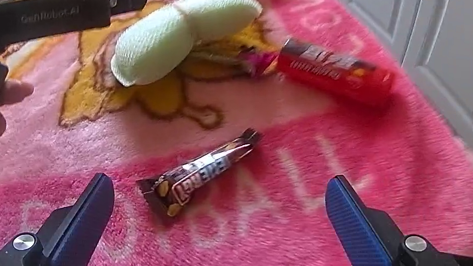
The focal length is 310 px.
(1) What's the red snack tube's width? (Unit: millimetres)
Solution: 30 mm
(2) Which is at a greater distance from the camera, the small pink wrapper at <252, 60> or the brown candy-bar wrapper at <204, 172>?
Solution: the small pink wrapper
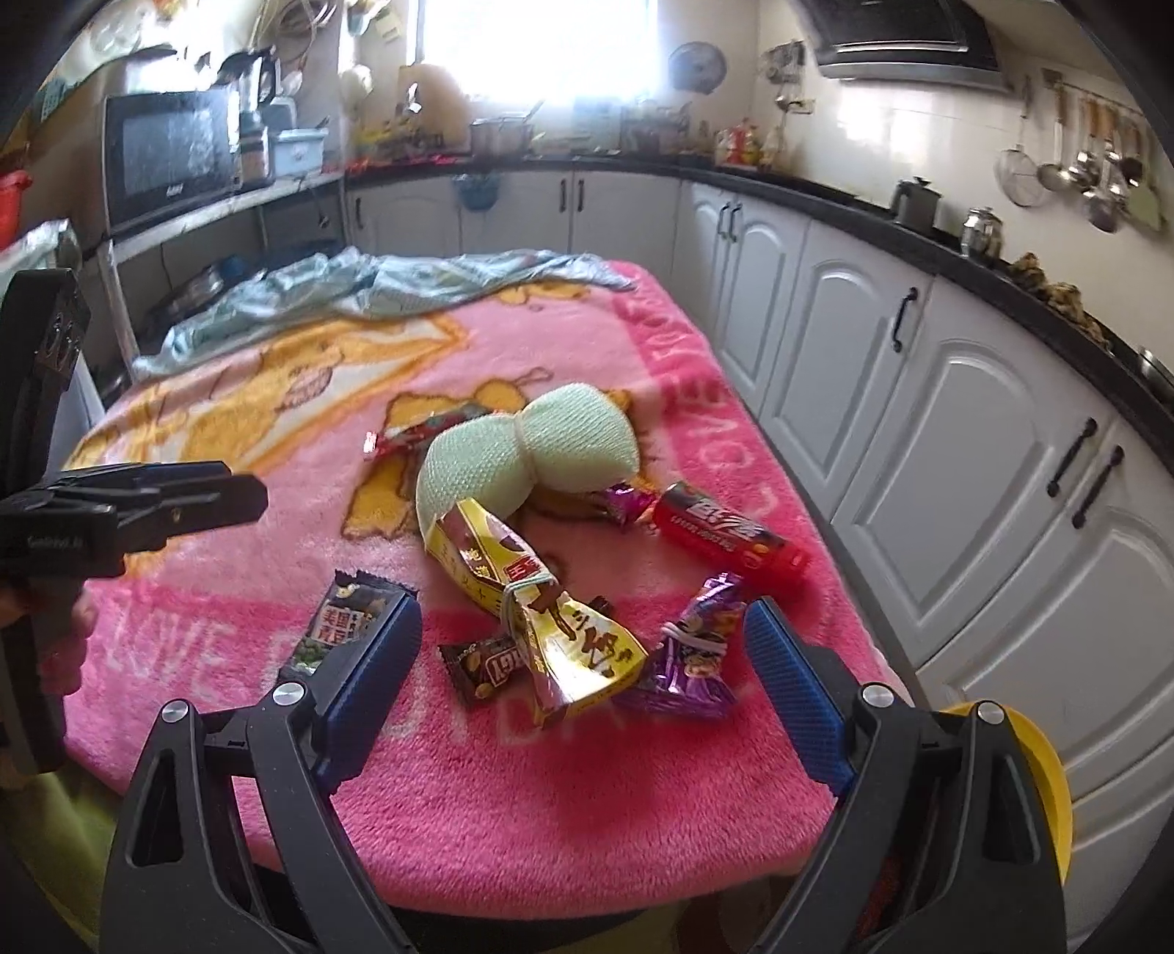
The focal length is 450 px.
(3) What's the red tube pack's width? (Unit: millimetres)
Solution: 31 mm
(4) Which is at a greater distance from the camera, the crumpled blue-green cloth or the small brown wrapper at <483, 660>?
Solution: the crumpled blue-green cloth
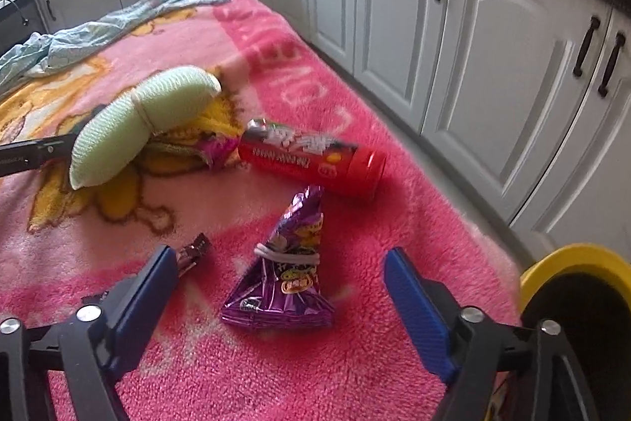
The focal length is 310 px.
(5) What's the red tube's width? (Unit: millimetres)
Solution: 31 mm
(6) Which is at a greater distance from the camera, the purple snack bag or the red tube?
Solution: the red tube
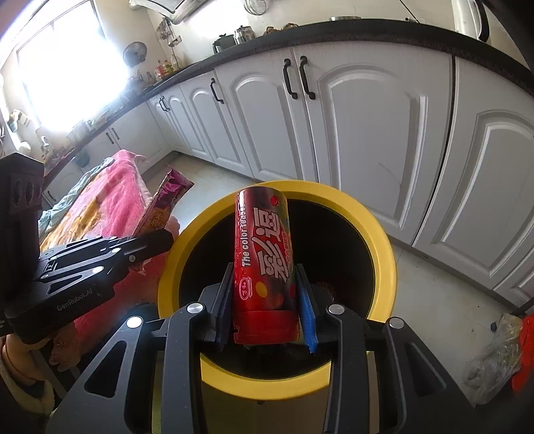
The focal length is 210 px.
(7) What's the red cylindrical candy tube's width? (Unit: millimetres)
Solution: 31 mm
